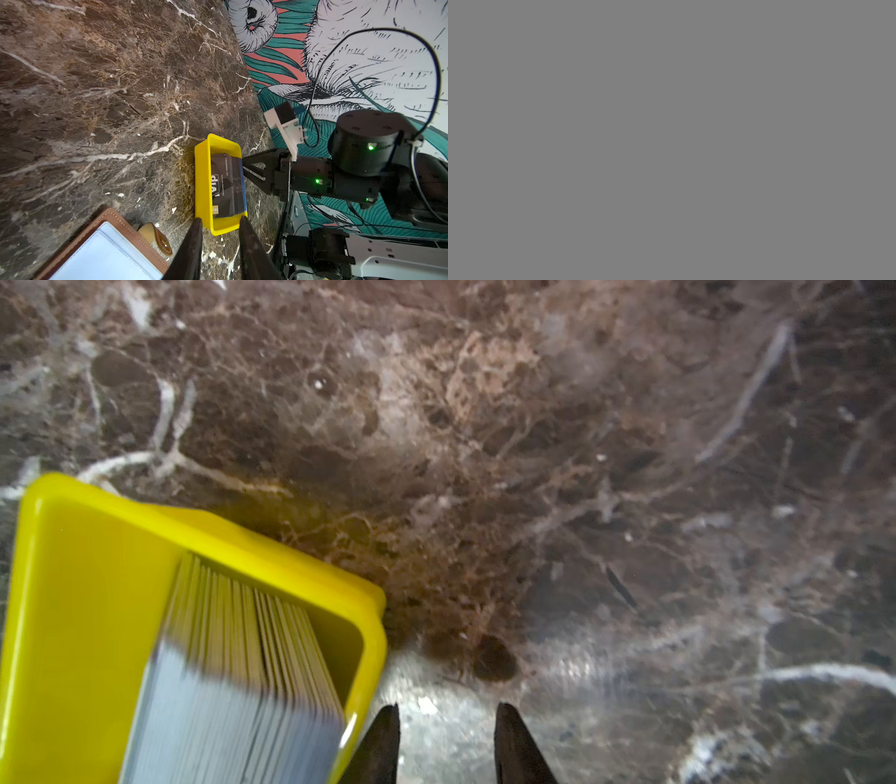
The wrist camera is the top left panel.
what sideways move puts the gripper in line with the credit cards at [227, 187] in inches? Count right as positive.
0.5
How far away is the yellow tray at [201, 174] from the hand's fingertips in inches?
5.6
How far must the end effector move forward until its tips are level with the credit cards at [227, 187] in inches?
4.8
